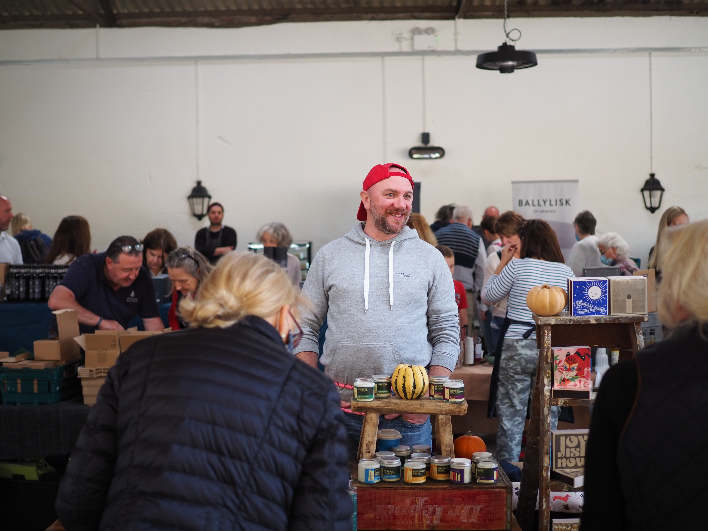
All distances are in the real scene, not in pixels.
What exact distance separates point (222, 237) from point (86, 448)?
651 centimetres

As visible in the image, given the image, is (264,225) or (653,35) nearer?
(264,225)

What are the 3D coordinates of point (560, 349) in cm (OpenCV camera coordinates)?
(79, 32, 248)

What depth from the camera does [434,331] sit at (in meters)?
2.48

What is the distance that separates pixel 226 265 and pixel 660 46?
8.26 metres

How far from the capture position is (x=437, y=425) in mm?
2273

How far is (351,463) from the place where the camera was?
234cm

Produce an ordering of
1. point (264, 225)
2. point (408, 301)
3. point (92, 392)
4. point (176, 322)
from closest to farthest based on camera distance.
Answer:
point (408, 301) < point (92, 392) < point (176, 322) < point (264, 225)

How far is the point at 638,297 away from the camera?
244 cm

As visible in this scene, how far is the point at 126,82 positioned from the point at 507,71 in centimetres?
492

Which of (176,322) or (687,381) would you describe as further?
(176,322)

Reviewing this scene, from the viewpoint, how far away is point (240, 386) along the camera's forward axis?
128 cm

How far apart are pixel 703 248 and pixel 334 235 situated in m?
7.22

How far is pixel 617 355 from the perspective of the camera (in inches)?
148

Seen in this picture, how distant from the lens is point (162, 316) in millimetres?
4691

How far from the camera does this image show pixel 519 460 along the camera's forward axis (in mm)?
4016

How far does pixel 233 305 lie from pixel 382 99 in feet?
23.5

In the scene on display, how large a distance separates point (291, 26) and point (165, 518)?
7778 millimetres

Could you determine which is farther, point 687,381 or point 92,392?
point 92,392

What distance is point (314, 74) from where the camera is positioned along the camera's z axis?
26.9 ft

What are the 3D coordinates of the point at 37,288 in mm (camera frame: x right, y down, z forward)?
(-2146, 159, 4395)

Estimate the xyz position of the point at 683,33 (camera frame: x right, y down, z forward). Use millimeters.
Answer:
(4128, -2903, 8102)

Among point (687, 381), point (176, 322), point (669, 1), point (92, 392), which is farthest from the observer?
point (669, 1)
